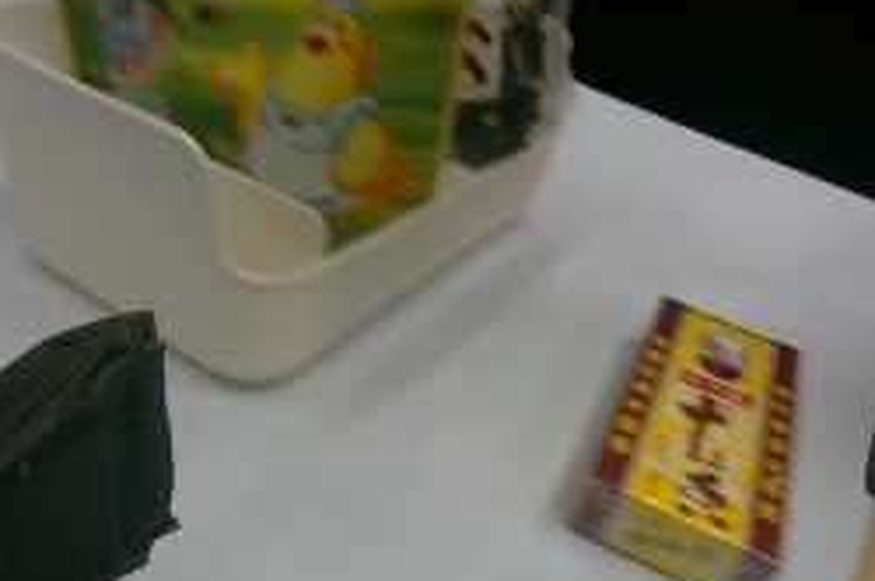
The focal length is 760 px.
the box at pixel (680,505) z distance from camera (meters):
0.22
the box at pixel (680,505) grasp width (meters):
0.06
